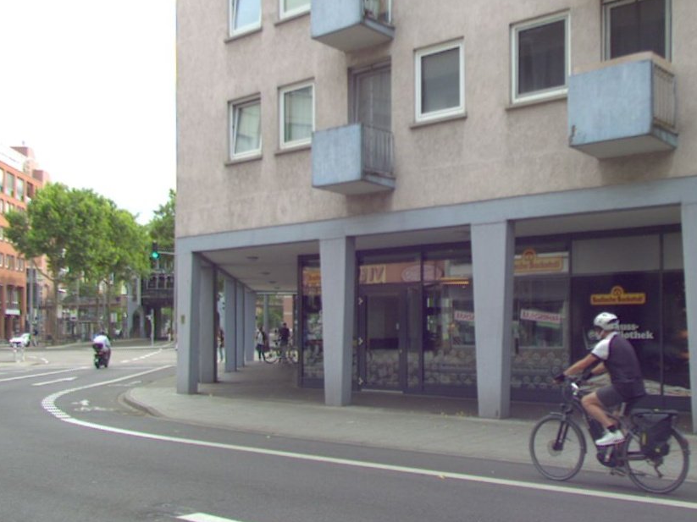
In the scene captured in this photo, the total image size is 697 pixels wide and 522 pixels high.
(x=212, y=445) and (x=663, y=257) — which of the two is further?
(x=663, y=257)

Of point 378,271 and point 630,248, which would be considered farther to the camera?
point 378,271

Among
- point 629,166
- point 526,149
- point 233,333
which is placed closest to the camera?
point 629,166

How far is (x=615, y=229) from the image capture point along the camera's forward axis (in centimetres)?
1623

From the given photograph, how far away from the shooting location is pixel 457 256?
21937 millimetres

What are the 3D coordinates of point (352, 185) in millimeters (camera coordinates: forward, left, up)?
(16257, -110, 1397)

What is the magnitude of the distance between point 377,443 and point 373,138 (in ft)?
22.0

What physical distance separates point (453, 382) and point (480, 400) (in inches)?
46.2

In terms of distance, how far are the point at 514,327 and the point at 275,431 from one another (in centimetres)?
443

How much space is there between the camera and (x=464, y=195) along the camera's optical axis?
15.1 meters

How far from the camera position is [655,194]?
500 inches

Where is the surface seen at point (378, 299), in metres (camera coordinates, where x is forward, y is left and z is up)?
(23.35, -0.89, -1.03)

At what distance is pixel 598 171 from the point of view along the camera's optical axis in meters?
13.4

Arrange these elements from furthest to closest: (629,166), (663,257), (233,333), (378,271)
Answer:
1. (233,333)
2. (378,271)
3. (663,257)
4. (629,166)

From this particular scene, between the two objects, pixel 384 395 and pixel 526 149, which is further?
pixel 384 395

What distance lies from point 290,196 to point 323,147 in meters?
2.29

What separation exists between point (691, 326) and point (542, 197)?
3.91 metres

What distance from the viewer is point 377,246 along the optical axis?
66.4 ft

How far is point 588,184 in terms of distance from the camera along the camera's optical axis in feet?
44.1

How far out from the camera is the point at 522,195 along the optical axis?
562 inches

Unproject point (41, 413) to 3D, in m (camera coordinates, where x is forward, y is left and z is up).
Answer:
(16.66, 5.96, -2.90)

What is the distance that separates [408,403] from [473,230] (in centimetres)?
369

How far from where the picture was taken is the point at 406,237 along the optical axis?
18.4 m
